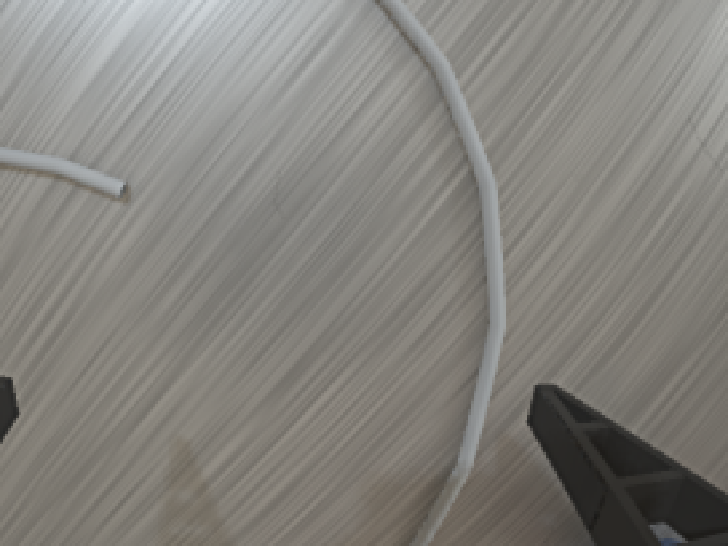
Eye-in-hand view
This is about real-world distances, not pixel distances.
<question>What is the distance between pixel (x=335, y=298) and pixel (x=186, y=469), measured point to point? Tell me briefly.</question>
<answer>The distance is about 75 millimetres.</answer>
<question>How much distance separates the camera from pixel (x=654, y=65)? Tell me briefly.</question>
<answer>Estimated at 179 millimetres.</answer>
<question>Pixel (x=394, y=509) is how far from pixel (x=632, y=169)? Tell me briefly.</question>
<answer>Around 135 millimetres, point to point.</answer>
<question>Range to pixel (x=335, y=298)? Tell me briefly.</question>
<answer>I'd say 181 millimetres.</answer>
